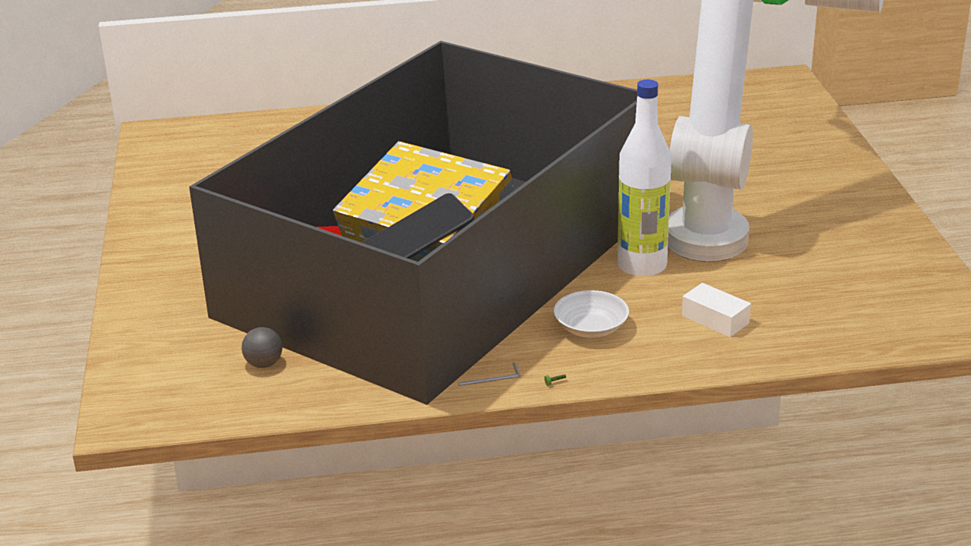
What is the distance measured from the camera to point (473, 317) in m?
2.077

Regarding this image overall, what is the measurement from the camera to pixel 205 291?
220.9 cm

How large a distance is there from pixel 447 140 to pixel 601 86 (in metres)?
0.351

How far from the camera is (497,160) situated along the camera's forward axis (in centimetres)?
257.7

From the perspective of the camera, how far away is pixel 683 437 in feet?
11.098

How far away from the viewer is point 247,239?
6.884ft

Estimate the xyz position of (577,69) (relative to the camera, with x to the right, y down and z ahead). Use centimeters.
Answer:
(17.5, -38.7, 288.4)

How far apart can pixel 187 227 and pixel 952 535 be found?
167.4 centimetres

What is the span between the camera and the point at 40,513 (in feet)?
10.568

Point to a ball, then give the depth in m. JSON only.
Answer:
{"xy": [262, 347], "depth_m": 2.087}

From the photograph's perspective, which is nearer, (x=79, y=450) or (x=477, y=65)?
(x=79, y=450)

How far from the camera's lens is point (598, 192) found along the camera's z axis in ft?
7.503

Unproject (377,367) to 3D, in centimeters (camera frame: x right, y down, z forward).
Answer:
(-14.7, 12.8, 206.3)

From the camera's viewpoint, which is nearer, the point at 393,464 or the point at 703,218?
the point at 703,218

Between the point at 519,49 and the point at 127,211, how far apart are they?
800mm

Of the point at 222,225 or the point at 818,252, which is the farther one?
the point at 818,252

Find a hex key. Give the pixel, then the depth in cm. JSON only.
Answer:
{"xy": [493, 378], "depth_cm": 207.9}

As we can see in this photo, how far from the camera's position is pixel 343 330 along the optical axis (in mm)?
2068

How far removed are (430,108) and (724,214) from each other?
0.548 metres
